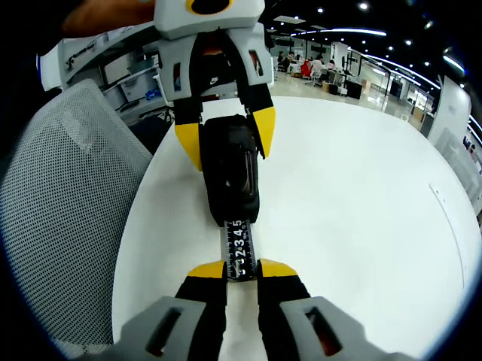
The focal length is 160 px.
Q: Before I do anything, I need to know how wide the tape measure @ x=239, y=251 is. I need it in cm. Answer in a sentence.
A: A gripper closing on the tape measure @ x=239, y=251 needs an opening of about 2.2 centimeters.
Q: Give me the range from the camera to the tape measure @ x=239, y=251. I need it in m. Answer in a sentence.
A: Looking through the camera, the tape measure @ x=239, y=251 is about 0.120 meters away.
